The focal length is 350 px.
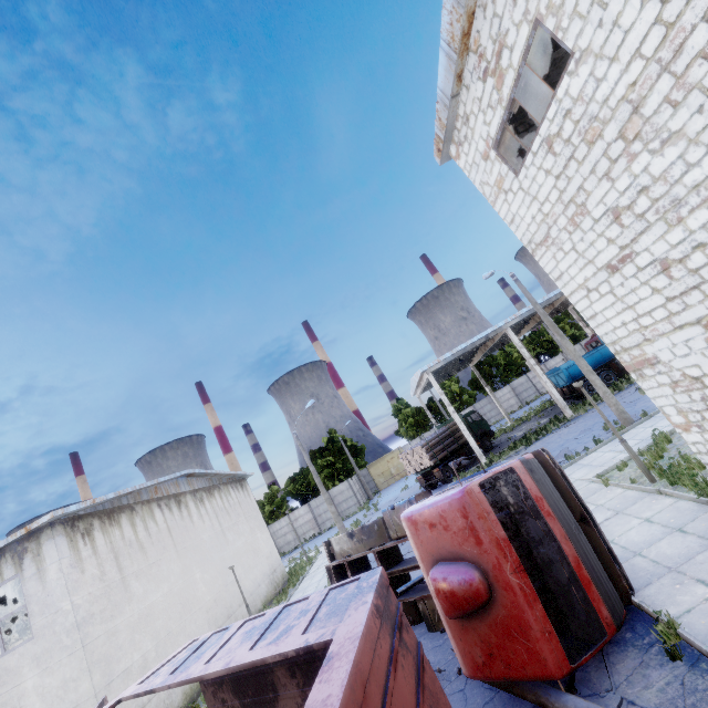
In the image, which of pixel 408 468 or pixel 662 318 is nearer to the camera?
pixel 662 318

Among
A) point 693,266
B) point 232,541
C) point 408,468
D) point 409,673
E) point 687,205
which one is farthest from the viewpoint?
point 408,468

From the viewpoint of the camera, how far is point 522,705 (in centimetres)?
566

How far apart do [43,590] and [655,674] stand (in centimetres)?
1603

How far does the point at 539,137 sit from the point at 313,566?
27.7m

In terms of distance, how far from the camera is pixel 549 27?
19.8ft

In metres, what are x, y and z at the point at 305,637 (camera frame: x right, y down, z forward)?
(-0.54, 3.16, 3.95)

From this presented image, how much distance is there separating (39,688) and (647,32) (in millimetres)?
20833

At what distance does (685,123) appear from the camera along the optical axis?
502 centimetres

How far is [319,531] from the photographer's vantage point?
4172cm

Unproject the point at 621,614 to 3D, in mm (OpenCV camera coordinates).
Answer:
(4428, 4318, 5867)

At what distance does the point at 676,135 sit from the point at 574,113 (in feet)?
6.09

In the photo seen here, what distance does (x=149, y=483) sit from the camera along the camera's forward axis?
54.5ft

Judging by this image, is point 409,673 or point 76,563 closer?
point 409,673

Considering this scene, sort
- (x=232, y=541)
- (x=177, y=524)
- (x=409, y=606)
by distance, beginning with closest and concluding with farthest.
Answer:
(x=409, y=606) < (x=177, y=524) < (x=232, y=541)

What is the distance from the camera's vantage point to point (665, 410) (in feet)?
27.0

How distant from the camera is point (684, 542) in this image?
7.11 m

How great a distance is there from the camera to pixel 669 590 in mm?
6199

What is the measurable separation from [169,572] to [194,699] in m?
4.62

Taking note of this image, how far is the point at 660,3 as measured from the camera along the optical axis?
4.59 metres

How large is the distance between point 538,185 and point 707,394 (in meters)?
5.54

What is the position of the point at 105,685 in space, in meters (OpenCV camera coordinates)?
(-7.70, 10.27, 10.97)

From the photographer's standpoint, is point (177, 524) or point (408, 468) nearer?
point (177, 524)
